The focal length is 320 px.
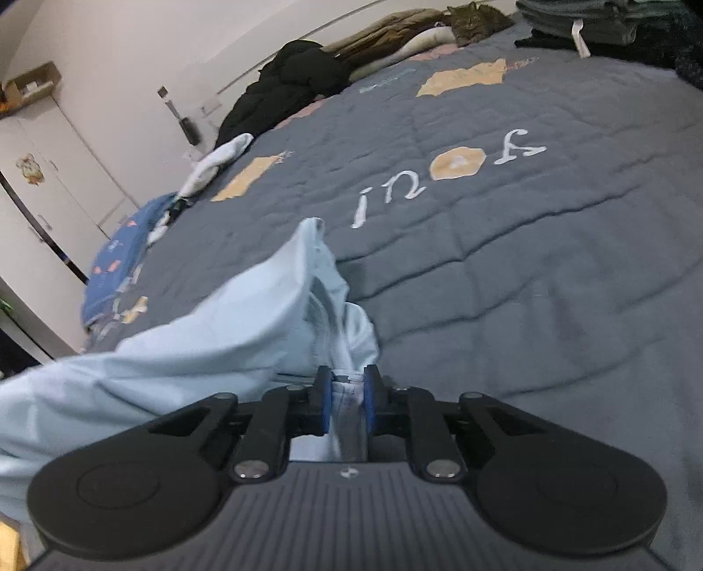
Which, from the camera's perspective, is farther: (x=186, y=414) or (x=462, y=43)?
(x=462, y=43)

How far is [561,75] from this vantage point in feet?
1.080

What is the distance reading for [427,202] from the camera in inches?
10.38

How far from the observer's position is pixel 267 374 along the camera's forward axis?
0.488ft

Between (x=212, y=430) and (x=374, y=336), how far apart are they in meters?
0.119

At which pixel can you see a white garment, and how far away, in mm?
[220,163], 821 mm

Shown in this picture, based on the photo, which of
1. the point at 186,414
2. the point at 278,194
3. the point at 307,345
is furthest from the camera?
the point at 278,194

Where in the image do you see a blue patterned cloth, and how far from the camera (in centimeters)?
(119, 255), 93.1 centimeters

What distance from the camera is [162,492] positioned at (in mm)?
46

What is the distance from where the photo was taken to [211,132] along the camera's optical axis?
165.3cm

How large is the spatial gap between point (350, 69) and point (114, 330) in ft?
3.856

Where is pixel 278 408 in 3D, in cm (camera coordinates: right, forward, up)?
(-1.9, 8.4, -3.0)

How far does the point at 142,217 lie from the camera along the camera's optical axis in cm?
103.9

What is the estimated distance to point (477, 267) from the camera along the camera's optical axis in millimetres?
190

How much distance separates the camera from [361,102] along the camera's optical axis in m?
0.698

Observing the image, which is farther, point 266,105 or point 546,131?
point 266,105

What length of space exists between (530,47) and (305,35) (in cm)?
114.7

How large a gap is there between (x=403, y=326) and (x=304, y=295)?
2.46 inches

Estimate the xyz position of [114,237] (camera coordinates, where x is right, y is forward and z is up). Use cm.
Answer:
(-92.5, 105.4, 23.5)
